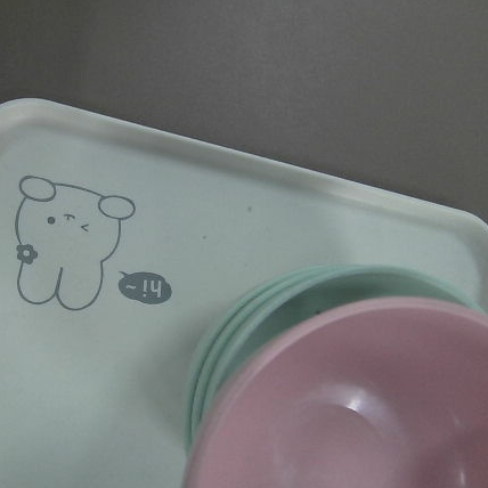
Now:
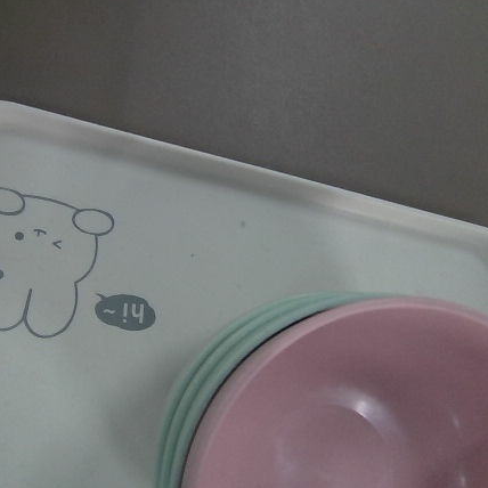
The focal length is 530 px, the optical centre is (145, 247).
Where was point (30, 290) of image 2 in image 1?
[61, 268]
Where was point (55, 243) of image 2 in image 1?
[83, 226]
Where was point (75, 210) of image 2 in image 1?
[101, 197]
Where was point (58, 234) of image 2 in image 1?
[86, 218]
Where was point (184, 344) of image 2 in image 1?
[197, 316]
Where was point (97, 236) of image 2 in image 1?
[120, 220]
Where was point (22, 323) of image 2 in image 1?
[54, 297]
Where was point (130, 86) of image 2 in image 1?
[149, 83]
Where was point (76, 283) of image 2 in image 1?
[102, 262]
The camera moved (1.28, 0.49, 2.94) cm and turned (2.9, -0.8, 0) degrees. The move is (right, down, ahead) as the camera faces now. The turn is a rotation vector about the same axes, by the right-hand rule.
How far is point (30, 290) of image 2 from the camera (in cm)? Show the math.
Same point in image 1: (61, 268)
Lens distortion: small
Without the rotation = (61, 268) rotated by (-2.9, 0.8, 0) degrees = (68, 295)
Parallax in x = 68 - 30 = 38 px
Pixels from centre = 68 - 145 = -77 px
Depth = (focal length * move right - pixels from centre * move ahead) / parallax = (530 * 1.28 - (-77) * 2.94) / 38 = (678.4 - (-226.38)) / 38 = 904.78 / 38 = 23.8 cm
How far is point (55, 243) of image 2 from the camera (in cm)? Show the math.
Same point in image 1: (83, 226)
Lens distortion: small
Without the rotation = (83, 226) rotated by (-2.9, 0.8, 0) degrees = (91, 253)
Parallax in x = 91 - 55 = 36 px
Pixels from centre = 91 - 145 = -54 px
Depth = (focal length * move right - pixels from centre * move ahead) / parallax = (530 * 1.28 - (-54) * 2.94) / 36 = (678.4 - (-158.76)) / 36 = 837.16 / 36 = 23.3 cm
